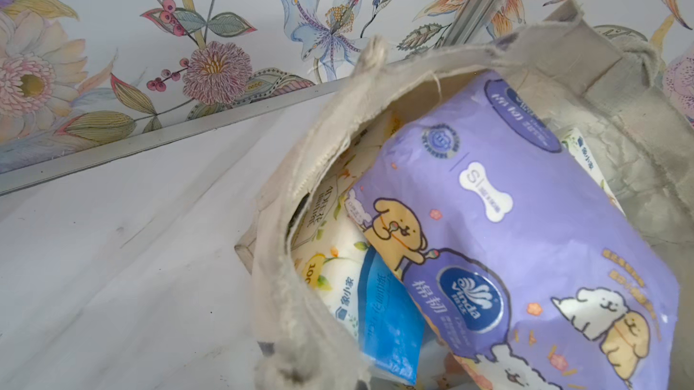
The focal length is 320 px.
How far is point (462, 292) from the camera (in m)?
0.120
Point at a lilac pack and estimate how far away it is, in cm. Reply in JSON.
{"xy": [546, 294], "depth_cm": 11.5}
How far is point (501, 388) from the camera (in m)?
0.125
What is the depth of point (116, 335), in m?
0.293
